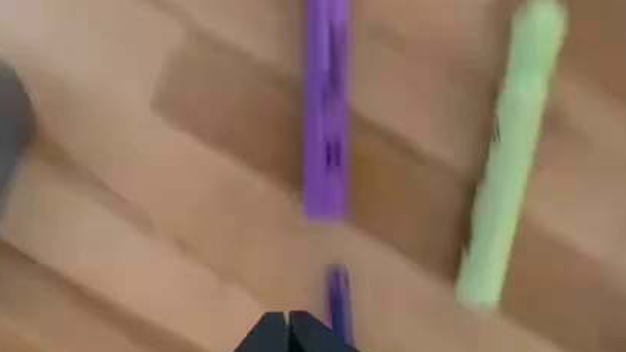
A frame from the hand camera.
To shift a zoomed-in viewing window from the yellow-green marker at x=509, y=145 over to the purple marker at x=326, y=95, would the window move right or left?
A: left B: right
A
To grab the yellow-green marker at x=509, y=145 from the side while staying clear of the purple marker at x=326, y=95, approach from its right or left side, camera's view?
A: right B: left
A
